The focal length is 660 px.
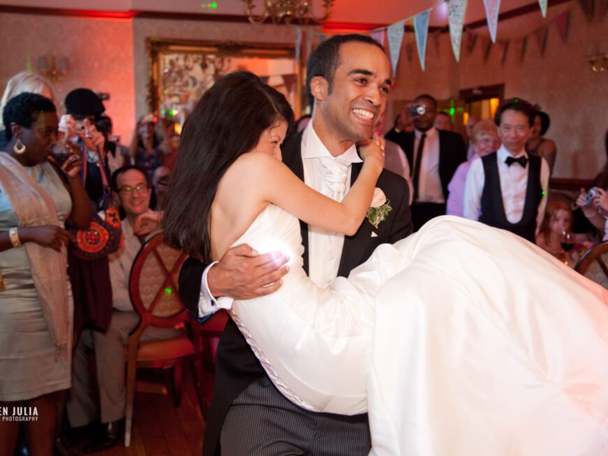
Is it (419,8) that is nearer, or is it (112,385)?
(112,385)

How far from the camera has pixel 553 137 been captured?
8.80 meters

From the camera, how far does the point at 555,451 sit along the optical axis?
1.60 m

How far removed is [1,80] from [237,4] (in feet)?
12.4

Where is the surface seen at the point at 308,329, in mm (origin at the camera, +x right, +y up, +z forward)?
(13, -263, 1720)

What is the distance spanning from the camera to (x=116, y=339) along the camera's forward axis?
3.90 m

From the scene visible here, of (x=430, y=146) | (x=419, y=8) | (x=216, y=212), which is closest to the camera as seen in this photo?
(x=216, y=212)

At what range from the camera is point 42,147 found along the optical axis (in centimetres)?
302

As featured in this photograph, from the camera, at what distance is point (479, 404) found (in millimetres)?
1619

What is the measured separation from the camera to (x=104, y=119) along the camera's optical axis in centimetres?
472

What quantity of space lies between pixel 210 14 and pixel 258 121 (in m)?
8.51

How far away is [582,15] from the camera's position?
26.5 feet

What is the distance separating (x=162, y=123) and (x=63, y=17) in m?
4.56

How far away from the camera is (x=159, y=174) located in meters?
5.67

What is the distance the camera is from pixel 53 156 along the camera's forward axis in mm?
3647

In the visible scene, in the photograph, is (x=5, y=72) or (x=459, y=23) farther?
(x=5, y=72)

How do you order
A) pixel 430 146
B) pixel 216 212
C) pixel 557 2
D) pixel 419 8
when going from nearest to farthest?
pixel 216 212
pixel 430 146
pixel 557 2
pixel 419 8

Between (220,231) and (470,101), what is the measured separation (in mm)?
9494

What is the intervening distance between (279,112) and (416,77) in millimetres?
9291

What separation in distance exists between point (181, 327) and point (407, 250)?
8.95 feet

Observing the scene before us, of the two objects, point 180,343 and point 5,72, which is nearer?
point 180,343

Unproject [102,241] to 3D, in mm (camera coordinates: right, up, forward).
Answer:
(-1078, -75, 3520)

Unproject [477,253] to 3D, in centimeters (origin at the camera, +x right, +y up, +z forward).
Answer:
(44, -6, 168)
